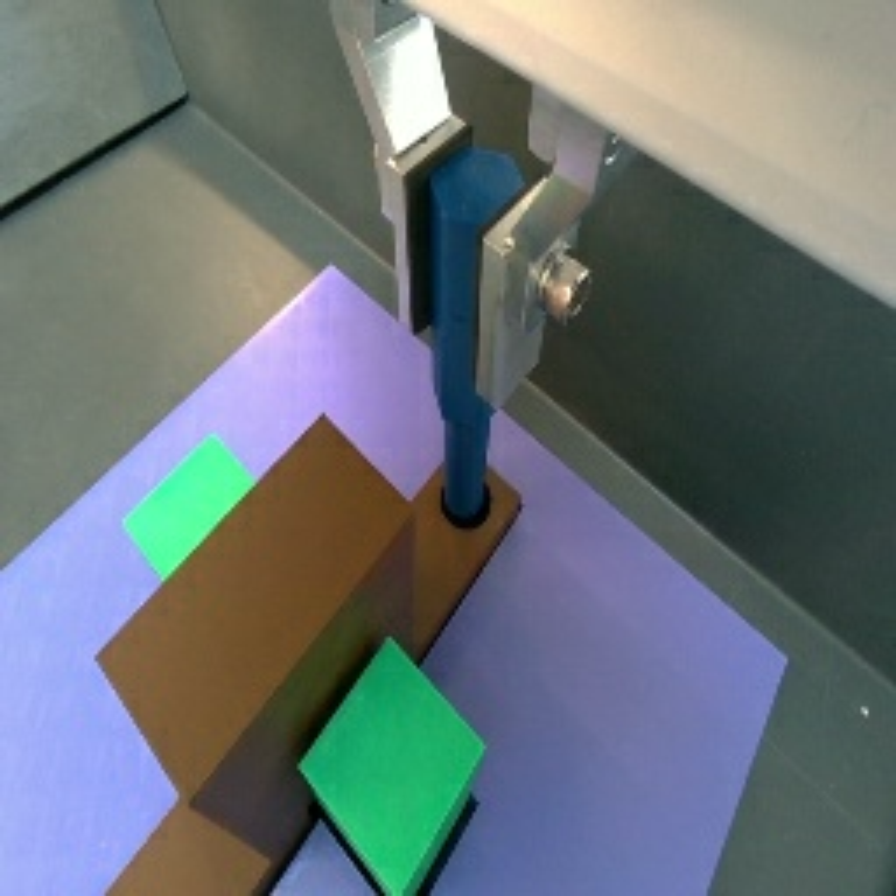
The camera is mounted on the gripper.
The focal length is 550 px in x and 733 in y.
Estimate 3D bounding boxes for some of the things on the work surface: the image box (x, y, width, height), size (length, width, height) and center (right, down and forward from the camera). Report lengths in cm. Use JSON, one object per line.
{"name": "brown block", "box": [98, 420, 315, 441], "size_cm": [5.8, 3.2, 13.4], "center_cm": [-4.0, 5.9, 16.6]}

